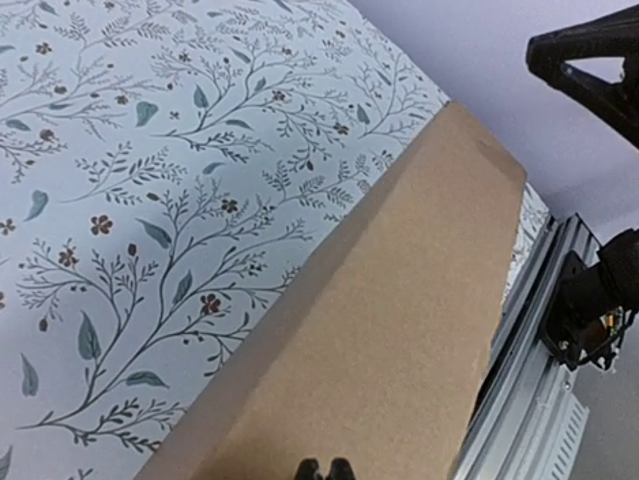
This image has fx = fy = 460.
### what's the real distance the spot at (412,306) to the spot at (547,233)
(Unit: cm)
~56.3 centimetres.

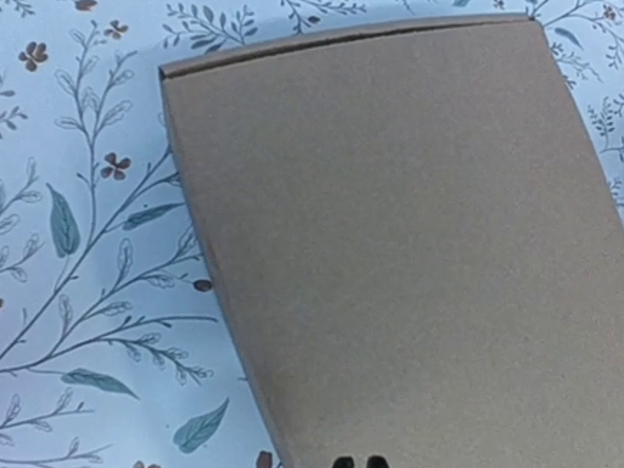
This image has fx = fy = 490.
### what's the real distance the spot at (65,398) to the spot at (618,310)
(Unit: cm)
~25.2 centimetres.

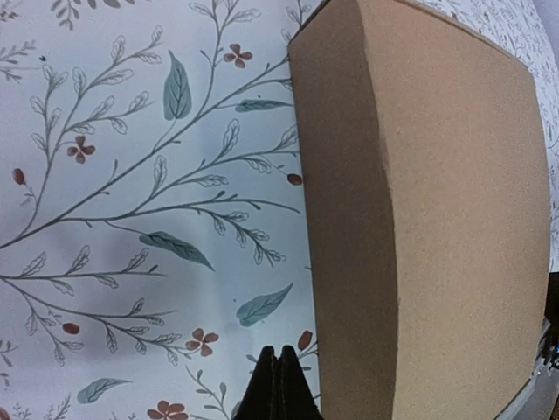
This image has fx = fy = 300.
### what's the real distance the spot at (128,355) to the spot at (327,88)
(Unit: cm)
~14.8 centimetres.

